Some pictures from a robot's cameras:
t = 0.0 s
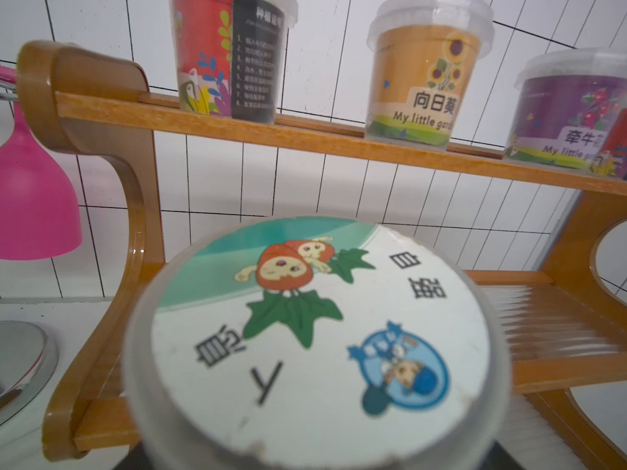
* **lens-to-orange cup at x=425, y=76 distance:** 0.144 m
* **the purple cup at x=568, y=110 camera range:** 0.177 m
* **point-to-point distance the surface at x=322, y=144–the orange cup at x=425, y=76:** 0.069 m
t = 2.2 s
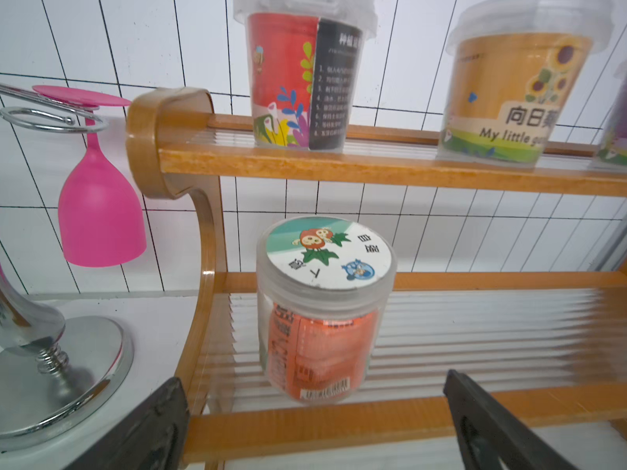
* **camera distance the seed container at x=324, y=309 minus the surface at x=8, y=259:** -0.278 m
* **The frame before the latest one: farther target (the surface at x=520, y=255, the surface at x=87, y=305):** The surface at x=520, y=255
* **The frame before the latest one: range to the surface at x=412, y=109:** 0.149 m
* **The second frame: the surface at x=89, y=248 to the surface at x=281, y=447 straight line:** 0.291 m
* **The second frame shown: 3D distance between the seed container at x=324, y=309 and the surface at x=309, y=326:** 0.014 m
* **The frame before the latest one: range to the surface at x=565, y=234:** 0.335 m
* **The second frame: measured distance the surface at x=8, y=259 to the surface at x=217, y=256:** 0.450 m
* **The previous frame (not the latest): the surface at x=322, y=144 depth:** 0.129 m
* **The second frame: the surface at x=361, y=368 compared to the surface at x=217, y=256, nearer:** The surface at x=361, y=368
